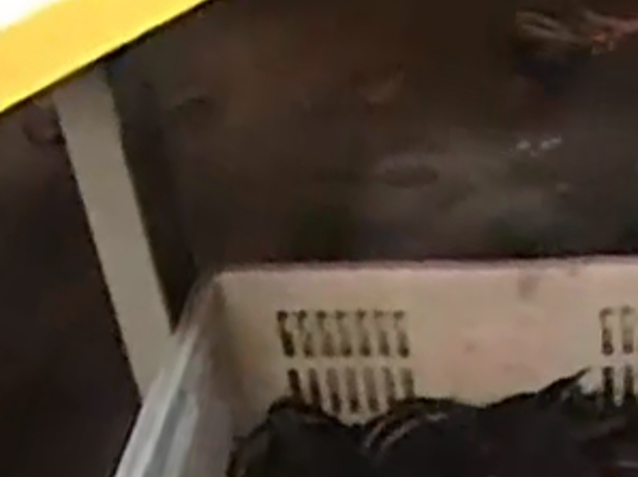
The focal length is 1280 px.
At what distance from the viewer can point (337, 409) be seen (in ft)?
3.95

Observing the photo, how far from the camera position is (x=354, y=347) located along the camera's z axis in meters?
1.15

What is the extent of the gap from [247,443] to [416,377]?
0.17 metres

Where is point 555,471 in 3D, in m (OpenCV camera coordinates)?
(0.183, 0.180, 0.983)

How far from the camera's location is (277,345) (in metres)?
1.17

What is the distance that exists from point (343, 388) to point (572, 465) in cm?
27.1

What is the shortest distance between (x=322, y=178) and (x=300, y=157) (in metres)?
0.04

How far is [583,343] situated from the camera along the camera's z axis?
1107mm

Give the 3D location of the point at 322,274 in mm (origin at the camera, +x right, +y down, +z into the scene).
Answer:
(4, 31, 1116)

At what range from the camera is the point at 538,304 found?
109.1 cm

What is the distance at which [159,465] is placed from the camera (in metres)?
1.00

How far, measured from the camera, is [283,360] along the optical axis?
1175 millimetres

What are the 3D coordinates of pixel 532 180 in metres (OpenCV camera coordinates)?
(0.293, -0.079, 1.743)

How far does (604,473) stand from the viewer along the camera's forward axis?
3.199ft

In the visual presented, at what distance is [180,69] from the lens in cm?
143.1
